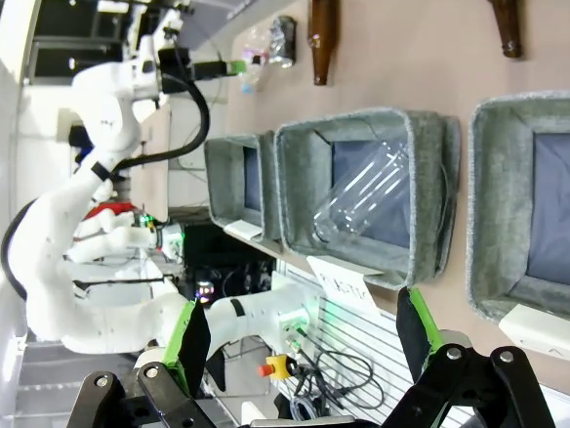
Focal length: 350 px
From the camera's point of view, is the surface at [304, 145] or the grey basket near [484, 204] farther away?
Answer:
surface at [304, 145]
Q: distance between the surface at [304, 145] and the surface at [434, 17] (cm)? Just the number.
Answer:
31.3
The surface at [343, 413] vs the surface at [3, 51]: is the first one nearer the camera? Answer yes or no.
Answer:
Yes
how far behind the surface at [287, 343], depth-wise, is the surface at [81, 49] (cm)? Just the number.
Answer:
341.8
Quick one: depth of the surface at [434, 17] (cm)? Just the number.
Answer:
43.2
